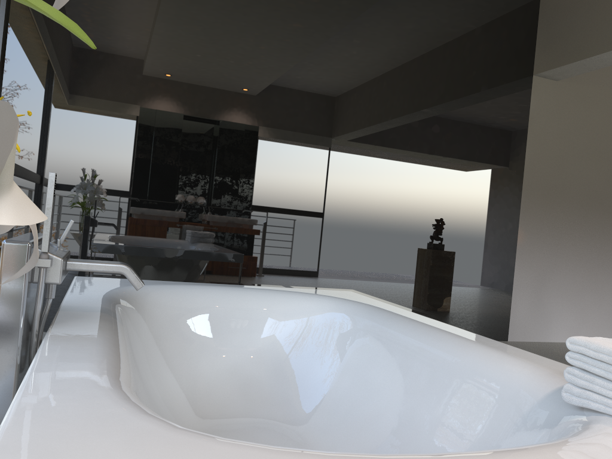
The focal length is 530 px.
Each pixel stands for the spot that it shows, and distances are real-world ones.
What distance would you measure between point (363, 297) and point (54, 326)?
1514 mm

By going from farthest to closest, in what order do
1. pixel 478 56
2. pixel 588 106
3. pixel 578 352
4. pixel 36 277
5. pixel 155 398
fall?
pixel 588 106 → pixel 478 56 → pixel 155 398 → pixel 36 277 → pixel 578 352

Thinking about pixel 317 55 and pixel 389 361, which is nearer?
pixel 389 361

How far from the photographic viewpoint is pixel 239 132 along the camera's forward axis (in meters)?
3.71

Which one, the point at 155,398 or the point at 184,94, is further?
the point at 184,94

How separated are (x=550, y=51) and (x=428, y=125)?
1.27 m

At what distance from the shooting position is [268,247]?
380 cm

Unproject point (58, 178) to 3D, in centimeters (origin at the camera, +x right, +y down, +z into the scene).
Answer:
(-155, -28, 332)

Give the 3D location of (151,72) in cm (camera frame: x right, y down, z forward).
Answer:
(-102, -100, 349)

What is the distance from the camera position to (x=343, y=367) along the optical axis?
7.03ft

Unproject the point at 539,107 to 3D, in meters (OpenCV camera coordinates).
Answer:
(2.04, -1.02, 4.63)

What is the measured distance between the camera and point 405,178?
165 inches

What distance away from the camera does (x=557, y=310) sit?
4.76m

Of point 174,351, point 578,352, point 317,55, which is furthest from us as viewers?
point 317,55

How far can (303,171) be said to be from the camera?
388 centimetres

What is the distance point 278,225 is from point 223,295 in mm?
1514

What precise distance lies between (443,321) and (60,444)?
398 cm

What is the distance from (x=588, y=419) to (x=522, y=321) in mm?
3843

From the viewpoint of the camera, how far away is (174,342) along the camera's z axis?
2154mm

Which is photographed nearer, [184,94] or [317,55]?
[184,94]

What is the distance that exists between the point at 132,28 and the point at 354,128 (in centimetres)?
169

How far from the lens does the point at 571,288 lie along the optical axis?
15.8 feet

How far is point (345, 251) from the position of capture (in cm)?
401
